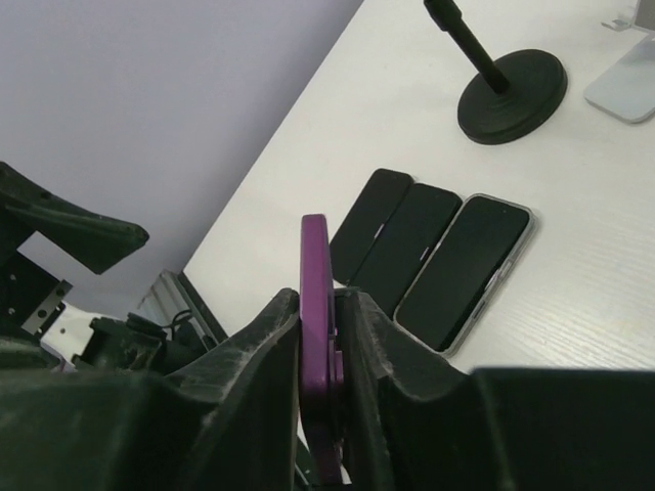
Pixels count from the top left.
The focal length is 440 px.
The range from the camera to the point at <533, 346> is 0.34 metres.
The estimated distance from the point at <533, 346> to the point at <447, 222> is 0.15 metres.
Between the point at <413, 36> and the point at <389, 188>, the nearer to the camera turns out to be the point at <389, 188>.
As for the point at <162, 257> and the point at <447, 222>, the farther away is the point at <162, 257>.
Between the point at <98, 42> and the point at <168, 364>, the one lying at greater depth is the point at <98, 42>.
